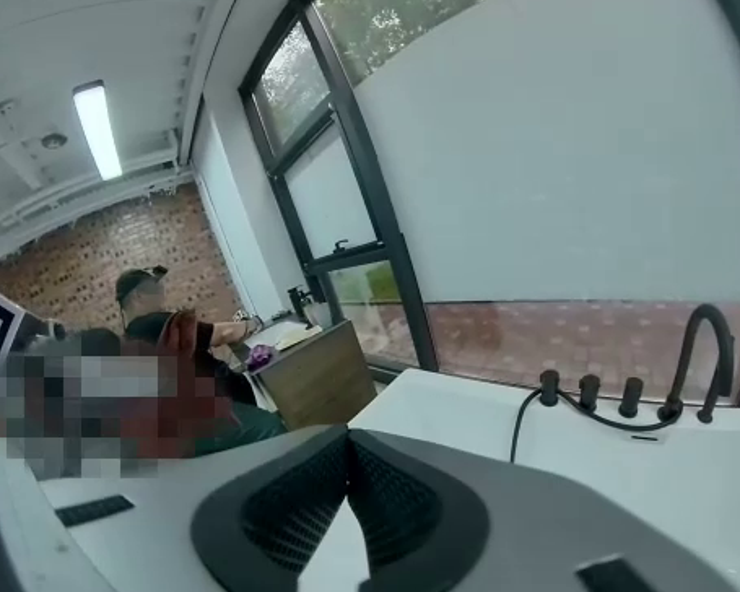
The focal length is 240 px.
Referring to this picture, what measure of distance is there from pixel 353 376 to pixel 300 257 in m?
1.18

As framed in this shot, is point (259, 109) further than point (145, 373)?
Yes

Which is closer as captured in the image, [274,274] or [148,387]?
[148,387]

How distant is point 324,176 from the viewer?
148.1 cm

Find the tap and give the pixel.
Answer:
(726,358)

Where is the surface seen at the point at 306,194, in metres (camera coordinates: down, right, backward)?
(-0.741, -0.449, -1.675)

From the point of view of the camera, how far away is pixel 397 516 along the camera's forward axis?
0.220ft

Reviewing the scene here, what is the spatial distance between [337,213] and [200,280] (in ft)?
6.68

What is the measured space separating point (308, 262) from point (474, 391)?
63.12 inches

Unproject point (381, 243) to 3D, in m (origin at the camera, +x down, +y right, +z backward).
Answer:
(-0.293, 0.064, -1.349)

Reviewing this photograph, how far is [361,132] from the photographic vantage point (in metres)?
1.12

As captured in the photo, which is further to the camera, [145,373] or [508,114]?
[508,114]

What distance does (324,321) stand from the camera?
1089 mm

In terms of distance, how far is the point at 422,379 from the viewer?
82.2 cm

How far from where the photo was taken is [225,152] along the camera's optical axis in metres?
1.60

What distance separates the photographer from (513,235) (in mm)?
904

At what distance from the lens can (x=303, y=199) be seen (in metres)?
1.72

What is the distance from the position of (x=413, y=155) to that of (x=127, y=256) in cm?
304.0
